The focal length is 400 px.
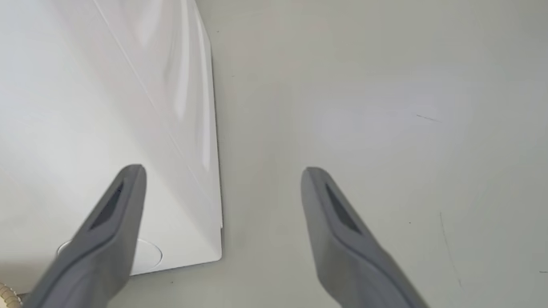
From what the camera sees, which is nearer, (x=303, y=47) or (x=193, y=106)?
(x=193, y=106)

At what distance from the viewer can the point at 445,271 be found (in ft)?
1.350

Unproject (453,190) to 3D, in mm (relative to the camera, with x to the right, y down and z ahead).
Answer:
(186, 38, 457)

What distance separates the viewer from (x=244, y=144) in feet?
1.798

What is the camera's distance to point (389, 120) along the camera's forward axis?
52.7cm

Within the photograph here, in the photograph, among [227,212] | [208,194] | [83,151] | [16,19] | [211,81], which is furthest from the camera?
[211,81]

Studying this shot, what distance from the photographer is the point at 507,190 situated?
44.7 cm

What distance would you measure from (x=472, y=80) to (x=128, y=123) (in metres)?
0.455

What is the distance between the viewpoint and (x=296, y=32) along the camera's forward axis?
2.210 feet

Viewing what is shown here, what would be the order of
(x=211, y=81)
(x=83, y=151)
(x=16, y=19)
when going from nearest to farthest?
(x=16, y=19), (x=83, y=151), (x=211, y=81)

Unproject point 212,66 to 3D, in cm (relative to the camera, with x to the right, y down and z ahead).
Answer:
(-10.3, -14.7, 65.9)

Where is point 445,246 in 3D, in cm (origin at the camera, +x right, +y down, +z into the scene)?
(16.3, 8.9, 42.5)

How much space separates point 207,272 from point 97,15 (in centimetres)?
31.3

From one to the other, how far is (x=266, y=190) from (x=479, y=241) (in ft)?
0.728

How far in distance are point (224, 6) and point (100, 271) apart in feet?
2.518

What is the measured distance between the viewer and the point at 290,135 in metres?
0.543

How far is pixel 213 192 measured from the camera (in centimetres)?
44.5

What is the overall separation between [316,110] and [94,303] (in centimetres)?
50.9

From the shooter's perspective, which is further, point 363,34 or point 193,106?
point 363,34

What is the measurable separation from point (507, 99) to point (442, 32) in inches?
5.79

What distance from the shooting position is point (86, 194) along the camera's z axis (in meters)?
0.301

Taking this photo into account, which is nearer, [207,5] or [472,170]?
[472,170]

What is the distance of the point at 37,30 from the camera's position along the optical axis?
0.609ft
